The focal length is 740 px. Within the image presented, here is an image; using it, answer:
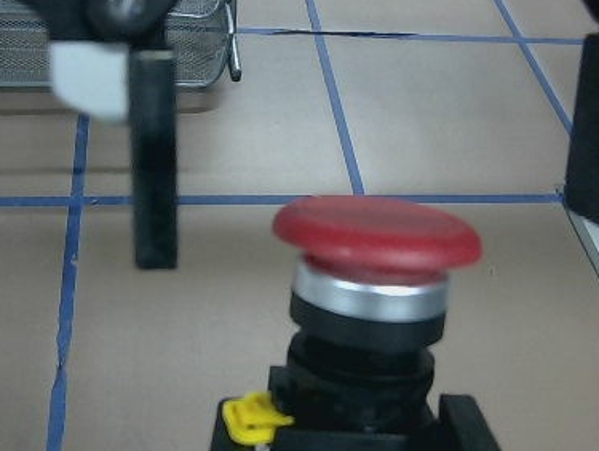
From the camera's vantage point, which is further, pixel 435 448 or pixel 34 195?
pixel 34 195

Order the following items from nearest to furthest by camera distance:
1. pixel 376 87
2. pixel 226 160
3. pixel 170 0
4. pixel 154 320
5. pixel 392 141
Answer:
pixel 170 0
pixel 154 320
pixel 226 160
pixel 392 141
pixel 376 87

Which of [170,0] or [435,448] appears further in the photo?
[435,448]

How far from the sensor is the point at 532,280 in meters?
0.617

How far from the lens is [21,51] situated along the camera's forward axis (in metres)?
0.684

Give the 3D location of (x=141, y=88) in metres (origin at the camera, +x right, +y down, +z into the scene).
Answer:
(-0.025, -0.022, 0.116)

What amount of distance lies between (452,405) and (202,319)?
0.406 meters

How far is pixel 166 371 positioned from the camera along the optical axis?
515 mm

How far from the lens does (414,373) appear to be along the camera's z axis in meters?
0.136

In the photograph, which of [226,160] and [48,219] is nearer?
[48,219]

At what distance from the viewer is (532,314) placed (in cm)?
59.4

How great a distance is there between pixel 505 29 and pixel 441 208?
0.313 meters

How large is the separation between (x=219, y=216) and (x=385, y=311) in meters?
0.488

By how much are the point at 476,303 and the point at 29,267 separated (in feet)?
1.129

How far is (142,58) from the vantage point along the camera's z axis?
0.115 m

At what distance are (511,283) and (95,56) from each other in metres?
0.543

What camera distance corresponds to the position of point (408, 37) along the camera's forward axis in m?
0.813

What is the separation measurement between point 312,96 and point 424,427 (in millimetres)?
604

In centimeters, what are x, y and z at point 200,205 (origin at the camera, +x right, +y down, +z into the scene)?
(-8.2, -1.7, 61.4)

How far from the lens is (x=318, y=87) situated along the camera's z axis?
28.93 inches

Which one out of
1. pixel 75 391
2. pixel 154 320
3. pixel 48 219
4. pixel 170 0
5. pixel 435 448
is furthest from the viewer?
pixel 48 219

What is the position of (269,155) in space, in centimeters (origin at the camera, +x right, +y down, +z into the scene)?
(-2.7, -6.3, 66.3)

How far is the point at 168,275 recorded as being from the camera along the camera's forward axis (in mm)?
565
